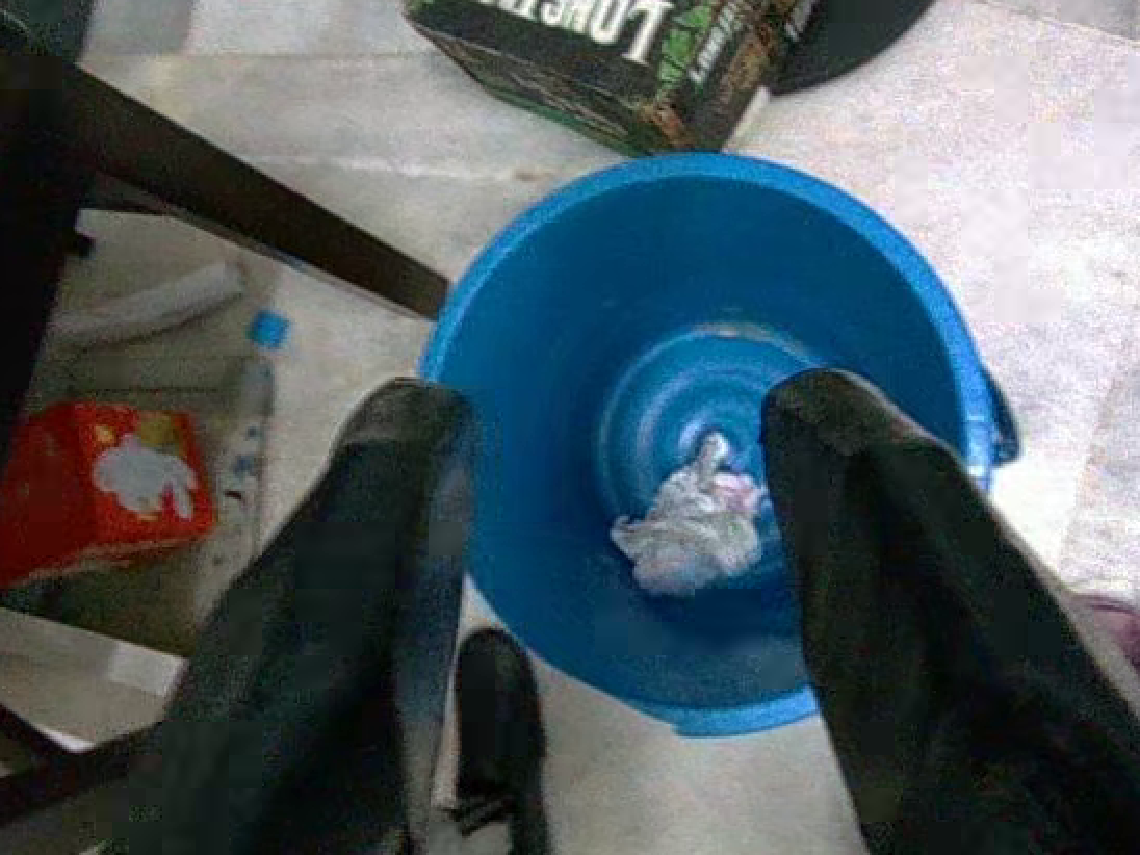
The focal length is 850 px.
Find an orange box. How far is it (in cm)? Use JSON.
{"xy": [100, 489], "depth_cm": 61.8}
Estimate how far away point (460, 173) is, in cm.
70.1
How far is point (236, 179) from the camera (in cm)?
44.8
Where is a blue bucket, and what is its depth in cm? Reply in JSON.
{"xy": [629, 323], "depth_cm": 57.2}
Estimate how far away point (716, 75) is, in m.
0.523
